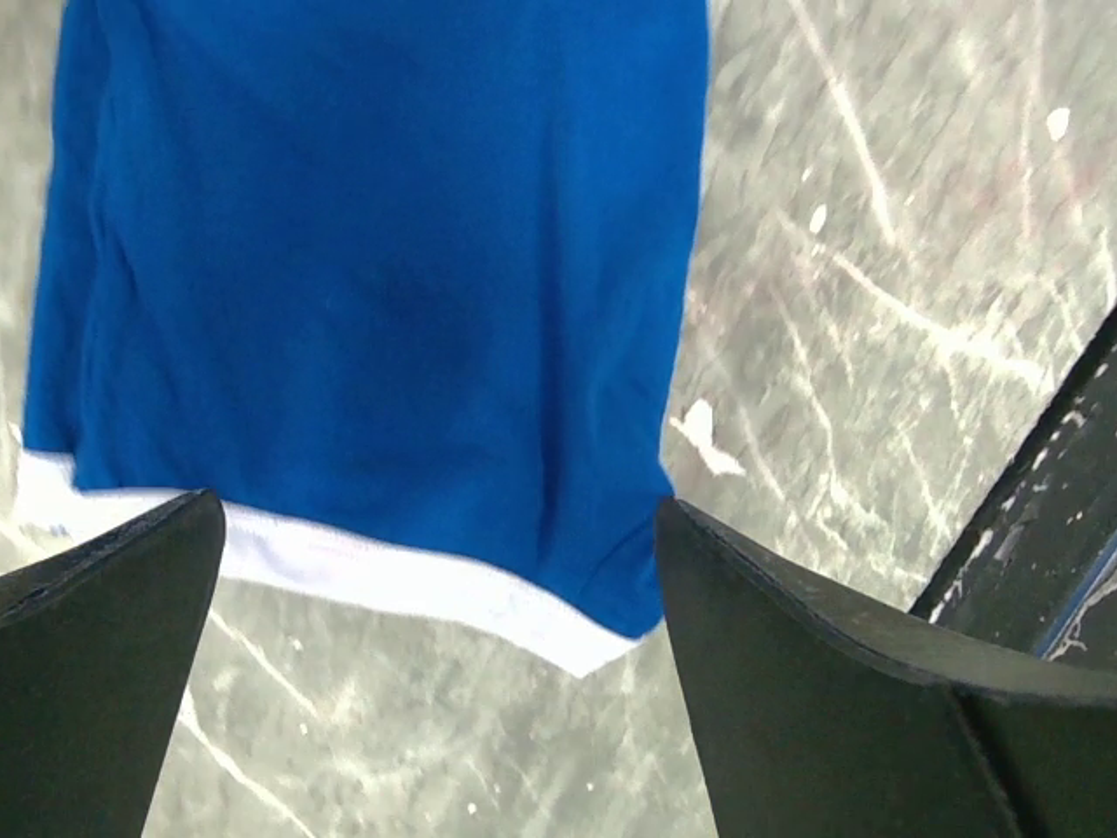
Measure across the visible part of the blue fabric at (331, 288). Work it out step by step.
Physical size ≈ 18.5 cm
Endpoints: (40, 262), (680, 320)
Size in pixels = √((680 − 40)² + (320 − 262)²) = 643 px
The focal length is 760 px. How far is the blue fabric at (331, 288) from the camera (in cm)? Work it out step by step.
Depth = focal length × physical size / size in pixels = 760 × 18.5 / 643 = 21.9 cm
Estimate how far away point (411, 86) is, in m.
0.201
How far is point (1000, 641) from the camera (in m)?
0.310
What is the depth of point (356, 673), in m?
0.240
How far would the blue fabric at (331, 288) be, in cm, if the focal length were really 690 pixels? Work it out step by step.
Depth = focal length × physical size / size in pixels = 690 × 18.5 / 643 = 19.9 cm
